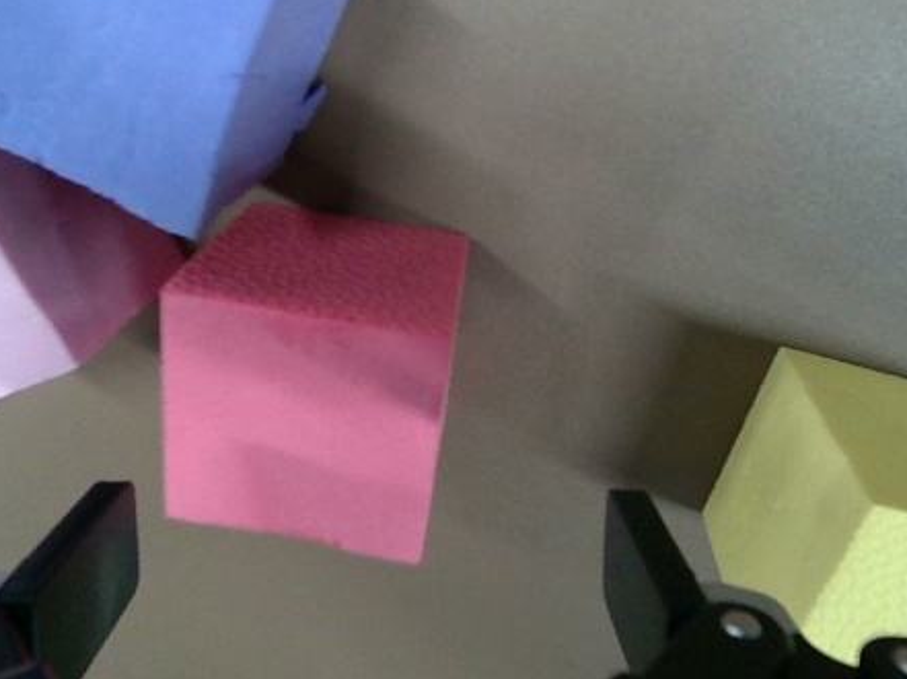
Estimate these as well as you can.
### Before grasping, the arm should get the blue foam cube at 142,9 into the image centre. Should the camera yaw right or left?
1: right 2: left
2

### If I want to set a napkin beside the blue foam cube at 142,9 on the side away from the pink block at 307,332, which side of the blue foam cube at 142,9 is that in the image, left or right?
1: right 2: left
2

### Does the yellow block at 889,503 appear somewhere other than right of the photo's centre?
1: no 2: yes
1

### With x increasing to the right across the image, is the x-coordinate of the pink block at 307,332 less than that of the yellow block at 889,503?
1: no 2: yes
2

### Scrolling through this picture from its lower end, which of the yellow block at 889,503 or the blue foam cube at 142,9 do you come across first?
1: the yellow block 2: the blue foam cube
1

